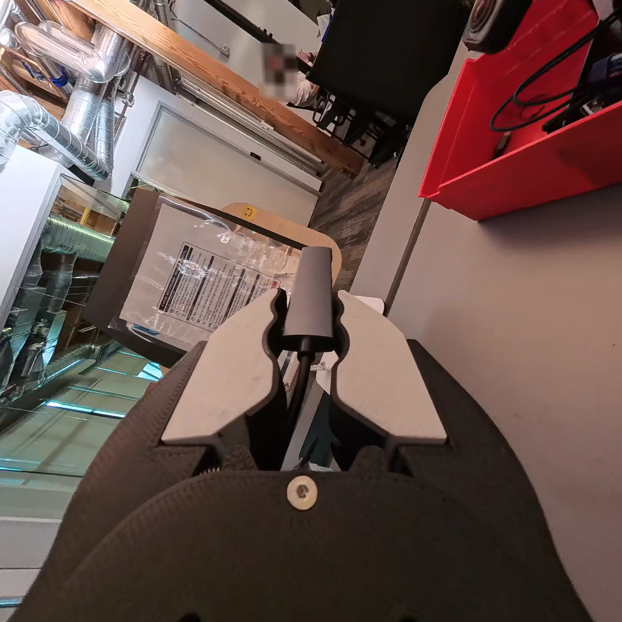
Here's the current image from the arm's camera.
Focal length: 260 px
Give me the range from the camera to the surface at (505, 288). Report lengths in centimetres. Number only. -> 31.2
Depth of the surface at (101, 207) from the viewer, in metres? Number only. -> 3.030
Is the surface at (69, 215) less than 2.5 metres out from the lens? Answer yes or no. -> No
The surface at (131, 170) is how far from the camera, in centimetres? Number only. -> 329.6
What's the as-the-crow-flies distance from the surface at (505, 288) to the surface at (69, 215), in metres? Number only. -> 4.568
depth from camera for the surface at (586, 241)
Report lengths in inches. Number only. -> 10.1
